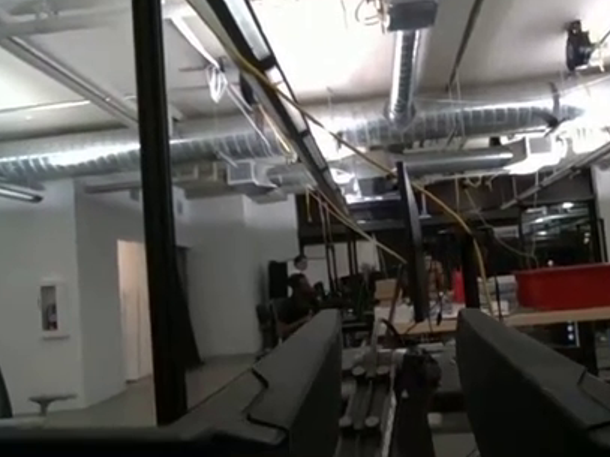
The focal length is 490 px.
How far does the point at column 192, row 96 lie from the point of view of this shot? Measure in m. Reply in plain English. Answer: From where the picture was taken, the point at column 192, row 96 is about 4.37 m away.
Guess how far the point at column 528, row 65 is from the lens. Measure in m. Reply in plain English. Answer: In this image, the depth of the point at column 528, row 65 is roughly 4.12 m.
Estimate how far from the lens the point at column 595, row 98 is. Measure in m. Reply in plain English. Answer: The z-distance from the camera to the point at column 595, row 98 is 4.19 m.
